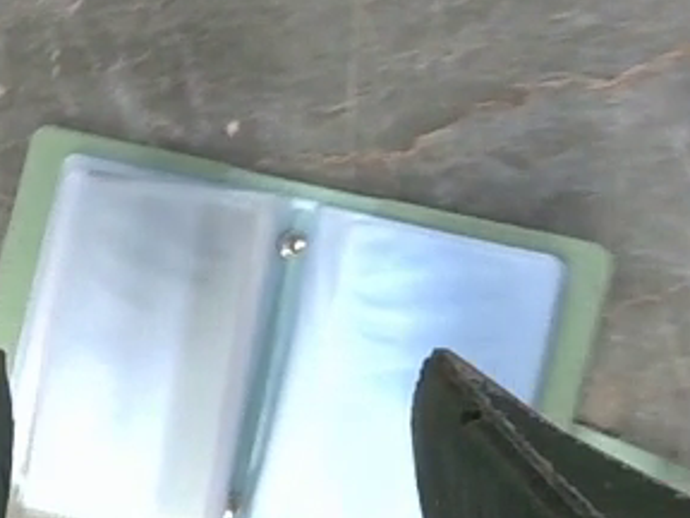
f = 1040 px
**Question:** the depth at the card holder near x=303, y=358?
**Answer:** 270 mm.

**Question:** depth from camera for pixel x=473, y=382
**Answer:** 129 mm.

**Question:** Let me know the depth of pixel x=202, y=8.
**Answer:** 285 mm.

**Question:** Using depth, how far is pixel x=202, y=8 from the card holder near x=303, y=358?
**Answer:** 101 mm.

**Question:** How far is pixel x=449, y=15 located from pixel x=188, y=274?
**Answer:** 96 mm.

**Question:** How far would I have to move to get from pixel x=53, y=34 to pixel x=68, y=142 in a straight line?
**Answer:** 33 mm.

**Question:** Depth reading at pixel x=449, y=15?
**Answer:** 276 mm.

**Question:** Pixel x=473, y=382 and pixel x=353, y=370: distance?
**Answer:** 141 mm.

